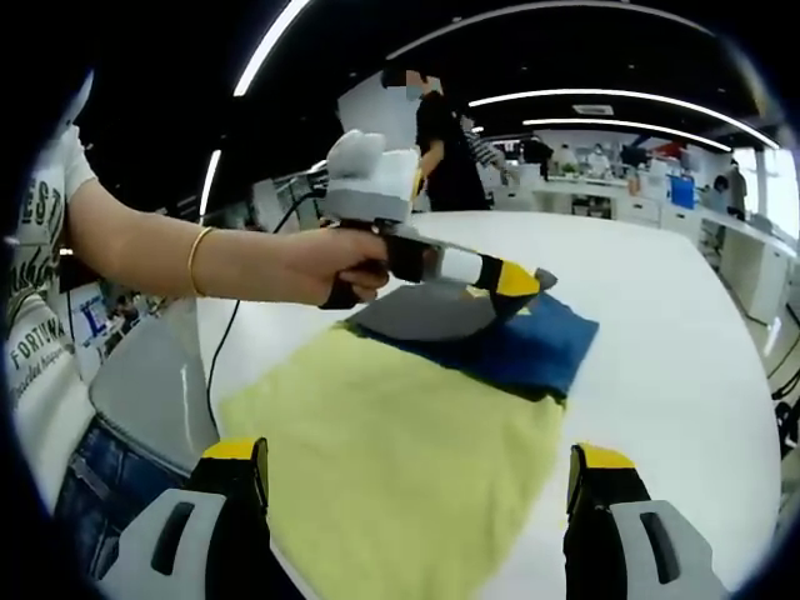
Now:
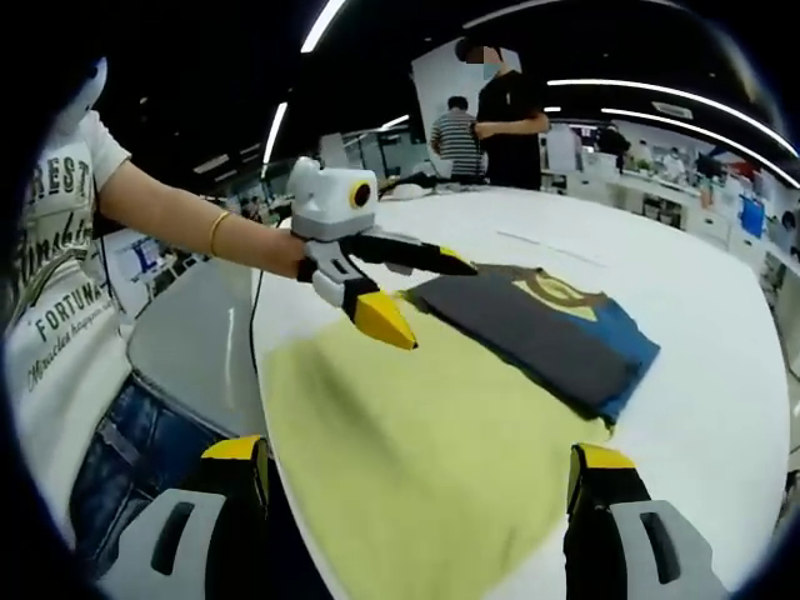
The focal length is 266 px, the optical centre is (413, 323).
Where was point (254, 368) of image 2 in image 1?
[212, 421]
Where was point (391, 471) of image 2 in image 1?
[357, 487]
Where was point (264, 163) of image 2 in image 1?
[200, 215]
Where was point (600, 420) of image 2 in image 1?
[549, 397]
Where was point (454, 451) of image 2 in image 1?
[413, 457]
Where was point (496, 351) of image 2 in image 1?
[436, 359]
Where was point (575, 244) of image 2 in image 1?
[503, 251]
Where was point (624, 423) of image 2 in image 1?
[574, 396]
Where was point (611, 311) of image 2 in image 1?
[545, 303]
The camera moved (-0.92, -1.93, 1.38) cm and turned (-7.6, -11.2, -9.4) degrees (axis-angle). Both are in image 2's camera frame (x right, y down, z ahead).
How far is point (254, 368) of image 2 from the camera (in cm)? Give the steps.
Same point in image 1: (212, 421)
Lens distortion: too large to triangulate
Depth: about 33.6 cm
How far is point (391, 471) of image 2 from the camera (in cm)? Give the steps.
Same point in image 1: (357, 487)
Lens distortion: too large to triangulate
Depth: about 18.9 cm
